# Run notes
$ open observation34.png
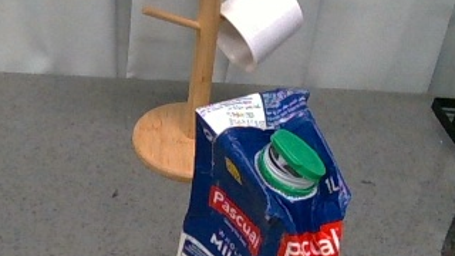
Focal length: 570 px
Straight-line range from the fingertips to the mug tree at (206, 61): 0.440 m.
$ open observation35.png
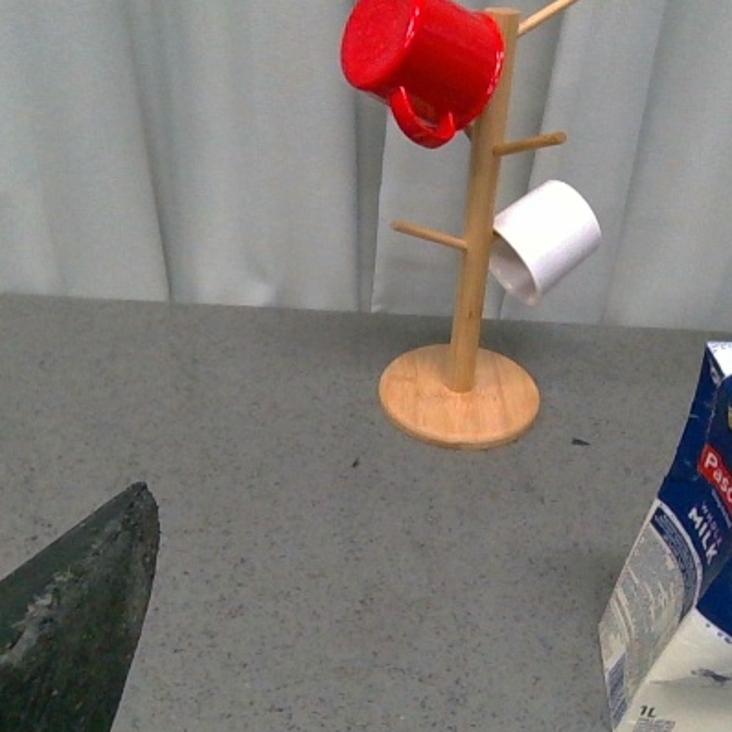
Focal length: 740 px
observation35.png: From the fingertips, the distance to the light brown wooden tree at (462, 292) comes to 0.440 m.
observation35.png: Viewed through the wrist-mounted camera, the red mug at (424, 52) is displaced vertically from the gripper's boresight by 0.022 m up.
